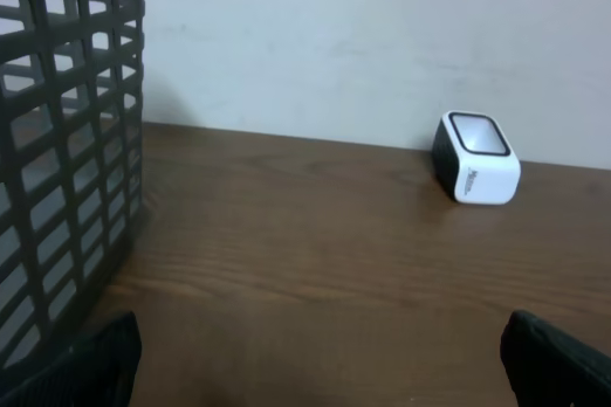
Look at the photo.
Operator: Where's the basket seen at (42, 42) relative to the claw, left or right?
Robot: Left
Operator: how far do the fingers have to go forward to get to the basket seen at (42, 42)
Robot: 10.9 cm
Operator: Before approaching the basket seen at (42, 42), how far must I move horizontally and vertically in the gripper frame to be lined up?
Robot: 12.3 cm left, 6.0 cm up
